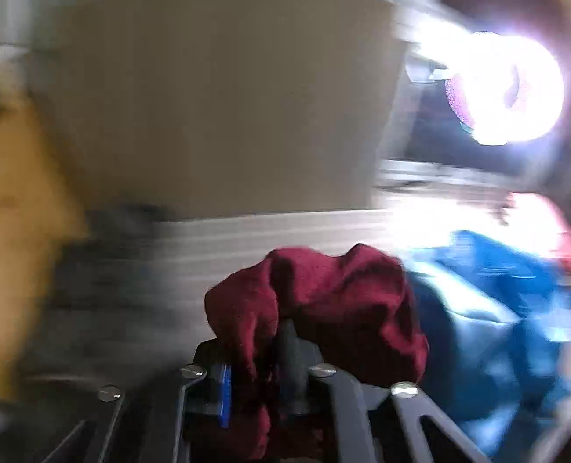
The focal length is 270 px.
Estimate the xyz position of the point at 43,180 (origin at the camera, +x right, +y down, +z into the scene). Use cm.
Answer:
(-35.0, -8.3, 27.3)

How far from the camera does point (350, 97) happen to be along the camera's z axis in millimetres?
419

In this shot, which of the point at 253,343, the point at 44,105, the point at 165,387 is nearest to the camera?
the point at 165,387

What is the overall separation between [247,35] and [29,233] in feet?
1.345

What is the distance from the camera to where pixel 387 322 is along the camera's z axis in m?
0.110

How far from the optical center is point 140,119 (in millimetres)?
341

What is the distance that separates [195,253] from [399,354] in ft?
1.028

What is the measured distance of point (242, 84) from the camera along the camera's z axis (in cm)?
35.9

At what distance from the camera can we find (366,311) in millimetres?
110

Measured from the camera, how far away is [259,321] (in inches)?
3.85

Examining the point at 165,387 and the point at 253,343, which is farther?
the point at 253,343

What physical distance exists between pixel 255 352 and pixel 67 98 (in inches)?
17.62

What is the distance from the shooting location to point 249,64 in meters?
0.343

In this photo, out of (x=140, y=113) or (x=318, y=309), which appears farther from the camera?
(x=140, y=113)

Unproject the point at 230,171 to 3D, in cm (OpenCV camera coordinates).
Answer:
(-9.1, -10.1, 44.0)

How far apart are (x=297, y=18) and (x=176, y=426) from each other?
454 millimetres

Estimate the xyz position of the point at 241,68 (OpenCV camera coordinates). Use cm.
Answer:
(-5.8, -24.1, 34.3)

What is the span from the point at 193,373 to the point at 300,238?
1.161 ft

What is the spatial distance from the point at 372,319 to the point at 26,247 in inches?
15.26

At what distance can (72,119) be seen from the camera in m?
0.300

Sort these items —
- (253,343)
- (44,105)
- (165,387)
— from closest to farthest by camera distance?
(165,387) → (253,343) → (44,105)

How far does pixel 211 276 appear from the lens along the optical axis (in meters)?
0.335
